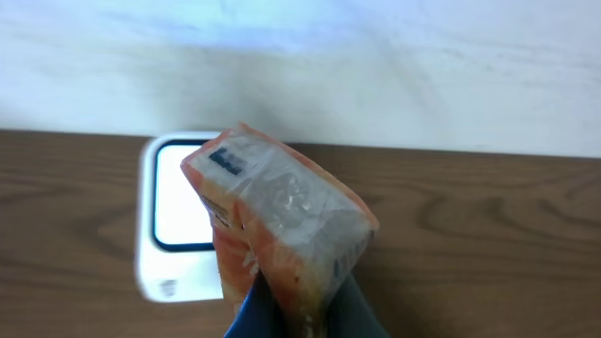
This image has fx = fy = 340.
[request] Which has the larger depth value, pixel x=537, y=261 or pixel x=320, y=318? Answer in JSON.
[reply] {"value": "pixel x=537, y=261"}
[request] Does pixel x=377, y=202 fall at a range of less than 70 cm from the camera? Answer in JSON.
[reply] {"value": true}
[request] Estimate depth: pixel x=387, y=68. [centimetres] Answer in JSON.
[reply] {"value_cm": 29.1}
[request] What's the z-distance of pixel x=316, y=304 from the camera (centimetres)? Answer in JSON.
[reply] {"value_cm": 7.2}
[request] From where the camera sits, does pixel x=471, y=259 lie nearer than pixel x=237, y=162? Answer in JSON.
[reply] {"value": false}
